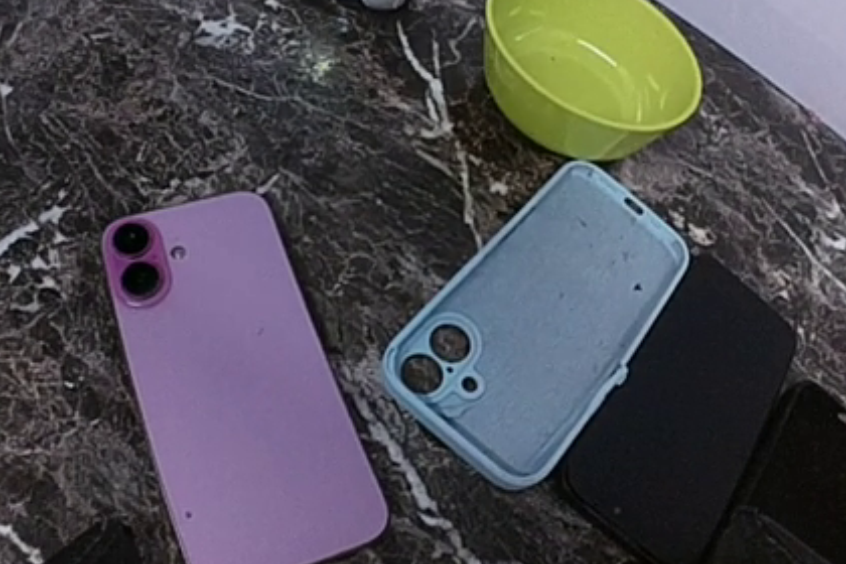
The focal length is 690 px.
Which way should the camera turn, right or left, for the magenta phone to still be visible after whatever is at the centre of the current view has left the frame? Left.
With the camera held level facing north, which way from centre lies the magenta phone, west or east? West.
